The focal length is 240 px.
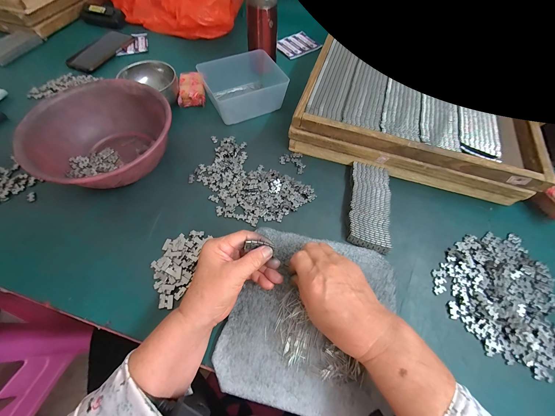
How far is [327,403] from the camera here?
25.9 centimetres

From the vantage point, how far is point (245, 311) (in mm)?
305

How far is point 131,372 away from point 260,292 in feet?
0.51

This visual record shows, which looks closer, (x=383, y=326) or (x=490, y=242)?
(x=383, y=326)

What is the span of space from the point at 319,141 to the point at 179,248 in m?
0.29

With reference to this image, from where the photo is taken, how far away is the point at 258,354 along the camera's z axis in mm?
280

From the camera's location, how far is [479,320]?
0.31m

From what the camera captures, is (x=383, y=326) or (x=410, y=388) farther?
(x=383, y=326)

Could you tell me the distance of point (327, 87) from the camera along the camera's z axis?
428mm

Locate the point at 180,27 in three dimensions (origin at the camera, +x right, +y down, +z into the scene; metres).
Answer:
(-0.249, -0.464, 0.602)

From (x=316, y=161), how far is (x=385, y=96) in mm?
165

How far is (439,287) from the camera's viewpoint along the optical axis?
33.6cm

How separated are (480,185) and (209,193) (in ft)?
1.46

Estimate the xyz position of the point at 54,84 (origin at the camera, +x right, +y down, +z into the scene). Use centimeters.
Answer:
(-49.4, -27.4, 52.2)

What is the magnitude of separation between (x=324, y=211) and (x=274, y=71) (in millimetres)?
344

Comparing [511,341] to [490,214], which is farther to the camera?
[490,214]

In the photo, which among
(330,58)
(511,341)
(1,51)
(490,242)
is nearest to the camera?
(511,341)

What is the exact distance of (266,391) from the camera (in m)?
0.26

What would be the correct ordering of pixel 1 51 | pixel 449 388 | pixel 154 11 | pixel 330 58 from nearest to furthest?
pixel 449 388
pixel 330 58
pixel 1 51
pixel 154 11

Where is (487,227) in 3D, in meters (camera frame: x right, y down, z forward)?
(0.347, 0.032, 0.388)

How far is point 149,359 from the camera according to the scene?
0.764 ft

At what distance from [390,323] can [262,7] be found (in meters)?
0.58

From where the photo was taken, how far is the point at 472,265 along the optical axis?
346 millimetres
